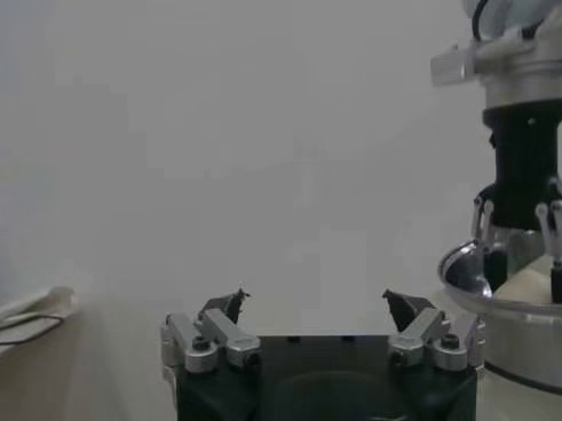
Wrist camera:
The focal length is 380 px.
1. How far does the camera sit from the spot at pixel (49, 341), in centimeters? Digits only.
75.8
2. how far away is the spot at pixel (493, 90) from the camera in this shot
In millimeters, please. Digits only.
308
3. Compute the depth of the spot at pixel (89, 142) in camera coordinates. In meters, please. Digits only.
0.714
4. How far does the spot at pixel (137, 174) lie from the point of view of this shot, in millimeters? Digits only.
705
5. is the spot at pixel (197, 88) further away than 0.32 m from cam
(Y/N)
Y
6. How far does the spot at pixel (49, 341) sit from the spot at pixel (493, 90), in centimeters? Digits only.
86.0
